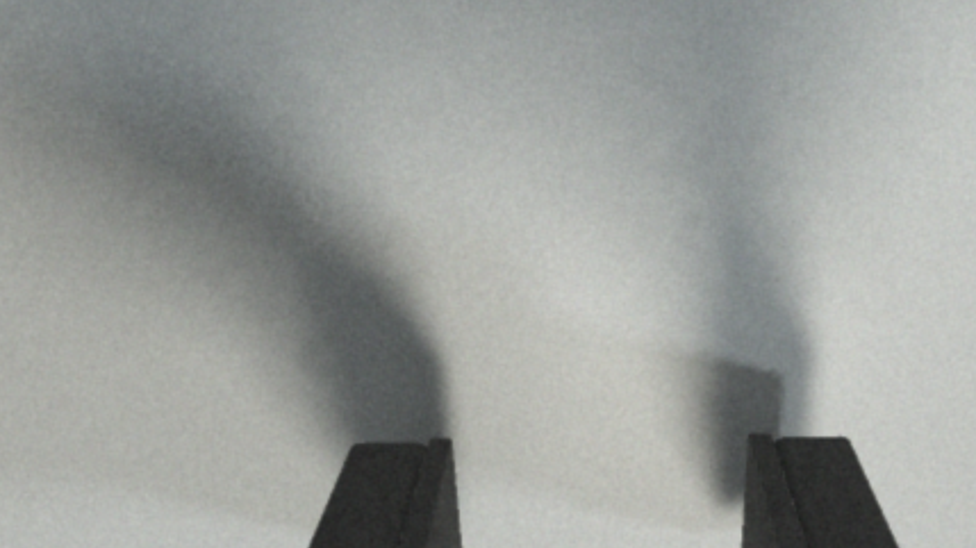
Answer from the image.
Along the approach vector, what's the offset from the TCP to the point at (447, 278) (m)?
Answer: around 0.008 m
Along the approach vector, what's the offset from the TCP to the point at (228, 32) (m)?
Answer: around 0.008 m
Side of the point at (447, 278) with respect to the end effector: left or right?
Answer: left
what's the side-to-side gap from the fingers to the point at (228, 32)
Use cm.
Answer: left by 3.3 cm
